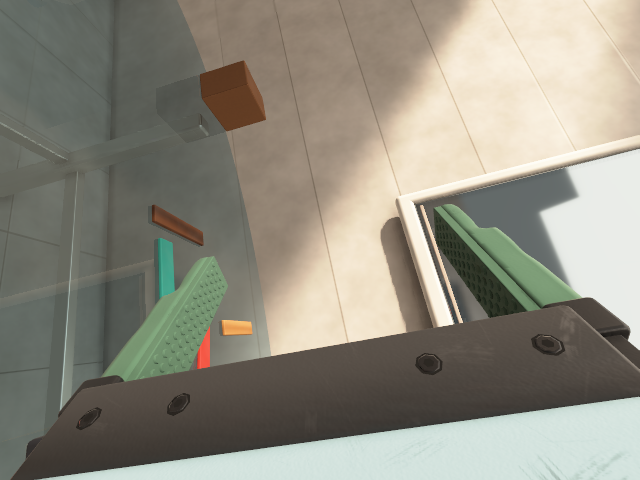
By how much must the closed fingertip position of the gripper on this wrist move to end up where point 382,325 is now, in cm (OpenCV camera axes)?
(20.0, 27.2, 81.9)

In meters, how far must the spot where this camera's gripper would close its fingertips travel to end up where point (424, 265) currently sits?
0.847

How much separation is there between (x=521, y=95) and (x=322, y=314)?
1087 mm

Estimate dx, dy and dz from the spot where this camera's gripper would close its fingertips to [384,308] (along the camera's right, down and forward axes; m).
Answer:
(0.210, 0.220, 0.833)

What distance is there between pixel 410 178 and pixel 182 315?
1084mm

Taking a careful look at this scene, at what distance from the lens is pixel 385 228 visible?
1.062 m

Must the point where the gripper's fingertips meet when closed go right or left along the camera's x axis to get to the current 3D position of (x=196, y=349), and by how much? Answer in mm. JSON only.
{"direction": "left", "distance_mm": 52}

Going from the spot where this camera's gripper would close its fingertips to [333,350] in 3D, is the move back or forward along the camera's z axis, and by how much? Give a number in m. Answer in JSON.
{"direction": "back", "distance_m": 0.089}

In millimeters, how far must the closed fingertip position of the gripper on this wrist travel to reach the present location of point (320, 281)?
906

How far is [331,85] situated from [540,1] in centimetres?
90.4

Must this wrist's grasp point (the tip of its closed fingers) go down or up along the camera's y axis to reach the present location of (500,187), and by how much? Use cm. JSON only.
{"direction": "up", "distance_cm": 17.5}

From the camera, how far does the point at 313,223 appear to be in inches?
43.90

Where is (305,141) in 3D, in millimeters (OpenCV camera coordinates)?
(-59, -402, 1224)

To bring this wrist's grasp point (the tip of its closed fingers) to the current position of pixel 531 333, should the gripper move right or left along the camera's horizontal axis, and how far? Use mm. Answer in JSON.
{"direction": "right", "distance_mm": 38}

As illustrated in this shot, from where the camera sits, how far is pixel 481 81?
1162 millimetres

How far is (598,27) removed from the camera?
114.1 centimetres

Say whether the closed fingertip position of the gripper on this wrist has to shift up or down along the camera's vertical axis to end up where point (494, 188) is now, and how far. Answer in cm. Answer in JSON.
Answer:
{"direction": "up", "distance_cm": 17.2}

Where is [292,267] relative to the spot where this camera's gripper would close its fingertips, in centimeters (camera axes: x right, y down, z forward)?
(-10.1, 9.4, 92.8)

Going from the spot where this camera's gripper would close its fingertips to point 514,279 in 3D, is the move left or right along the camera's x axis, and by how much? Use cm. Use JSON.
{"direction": "right", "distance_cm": 5.4}

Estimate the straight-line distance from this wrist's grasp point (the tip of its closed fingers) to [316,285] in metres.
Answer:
0.907
